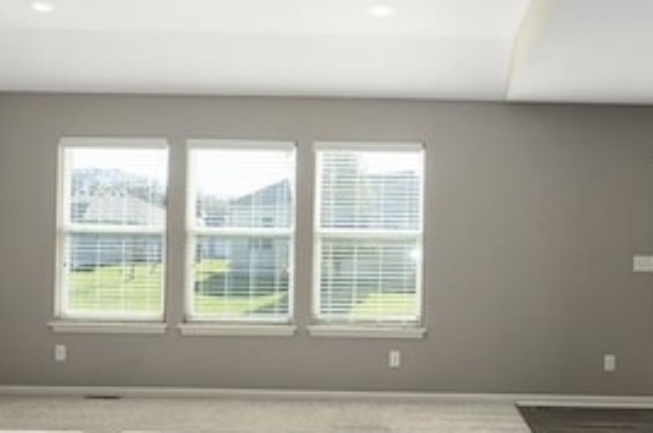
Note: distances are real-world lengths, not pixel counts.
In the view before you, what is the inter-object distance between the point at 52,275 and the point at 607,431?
4.56 meters

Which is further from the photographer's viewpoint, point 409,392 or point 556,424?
point 409,392

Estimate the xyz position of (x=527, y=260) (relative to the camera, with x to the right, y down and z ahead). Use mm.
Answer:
(1653, 362, 6144)

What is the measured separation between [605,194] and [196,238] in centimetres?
340

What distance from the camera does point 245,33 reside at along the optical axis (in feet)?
18.5

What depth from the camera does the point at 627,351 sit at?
5953 mm

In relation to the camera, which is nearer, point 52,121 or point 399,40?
point 399,40

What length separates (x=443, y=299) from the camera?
6236mm

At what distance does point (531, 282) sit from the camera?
6.13m

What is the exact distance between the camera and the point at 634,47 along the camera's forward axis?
451 centimetres

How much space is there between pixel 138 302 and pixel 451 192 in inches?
108

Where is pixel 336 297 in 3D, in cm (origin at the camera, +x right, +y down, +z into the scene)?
(11, 68, 647)

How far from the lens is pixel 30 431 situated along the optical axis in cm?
526

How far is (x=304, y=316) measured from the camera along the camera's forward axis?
644cm

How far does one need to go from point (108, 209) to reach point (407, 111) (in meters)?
2.62

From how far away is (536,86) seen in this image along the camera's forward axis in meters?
5.64

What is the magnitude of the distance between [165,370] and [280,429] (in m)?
1.67

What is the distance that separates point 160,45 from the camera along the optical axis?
5.94 metres

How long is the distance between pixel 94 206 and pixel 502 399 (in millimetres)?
3747

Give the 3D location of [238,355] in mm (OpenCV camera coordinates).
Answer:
(-696, 1158, 6474)

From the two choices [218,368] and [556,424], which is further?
[218,368]
